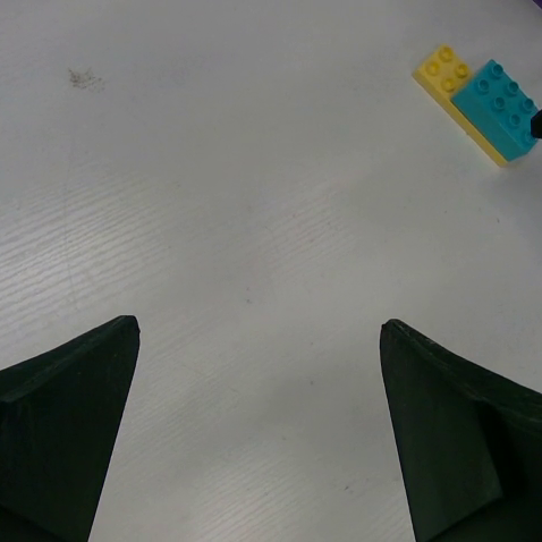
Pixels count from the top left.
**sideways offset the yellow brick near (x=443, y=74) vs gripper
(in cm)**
12.8 centimetres right

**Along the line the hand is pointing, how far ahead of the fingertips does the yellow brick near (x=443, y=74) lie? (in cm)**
23.3 centimetres

